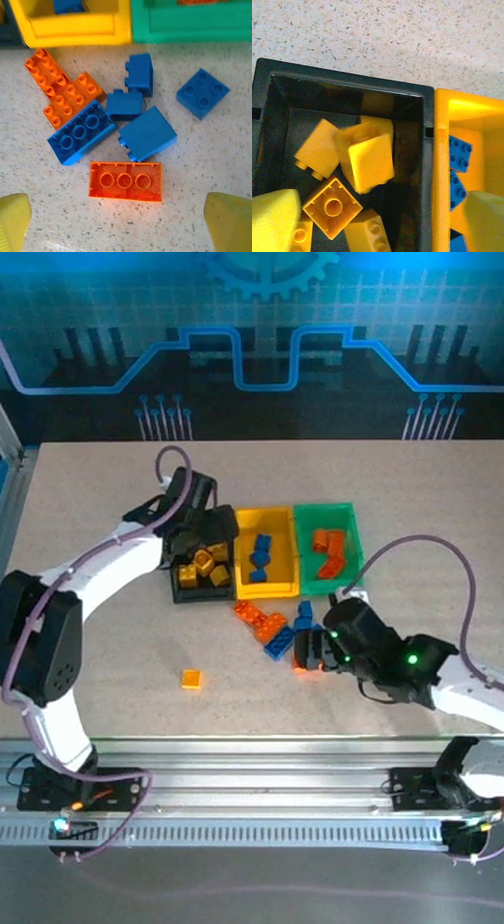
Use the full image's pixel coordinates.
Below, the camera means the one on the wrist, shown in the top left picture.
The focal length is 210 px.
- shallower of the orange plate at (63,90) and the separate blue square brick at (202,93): the separate blue square brick
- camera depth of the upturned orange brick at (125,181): 18.3 cm
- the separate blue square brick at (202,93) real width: 3.4 cm
